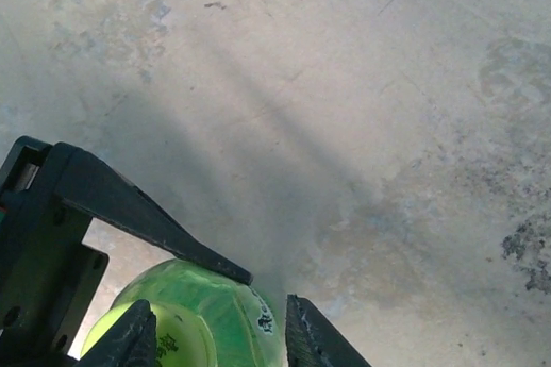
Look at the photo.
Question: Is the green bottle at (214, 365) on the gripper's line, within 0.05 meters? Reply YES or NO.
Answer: YES.

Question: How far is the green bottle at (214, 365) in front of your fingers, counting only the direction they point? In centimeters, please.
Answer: 0.9 centimeters.

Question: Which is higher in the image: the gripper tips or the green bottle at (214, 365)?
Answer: The gripper tips.

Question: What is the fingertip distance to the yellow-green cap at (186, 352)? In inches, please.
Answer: 0.6 inches.

